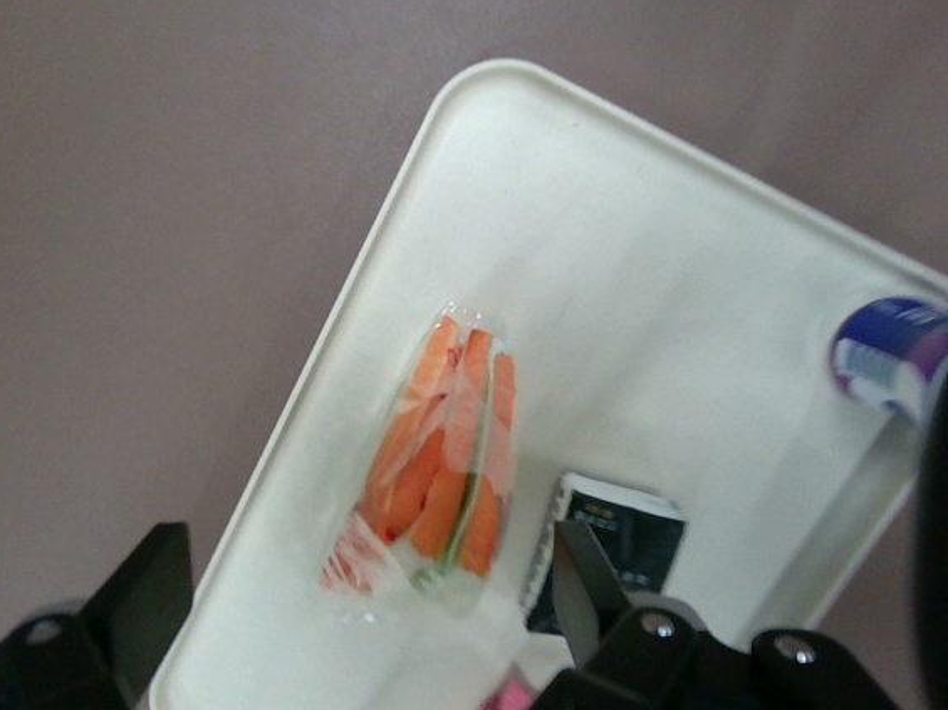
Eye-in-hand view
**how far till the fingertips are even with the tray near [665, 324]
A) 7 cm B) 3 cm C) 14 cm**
C) 14 cm

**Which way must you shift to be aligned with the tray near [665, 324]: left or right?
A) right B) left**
A) right

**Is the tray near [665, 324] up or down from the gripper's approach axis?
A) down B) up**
B) up

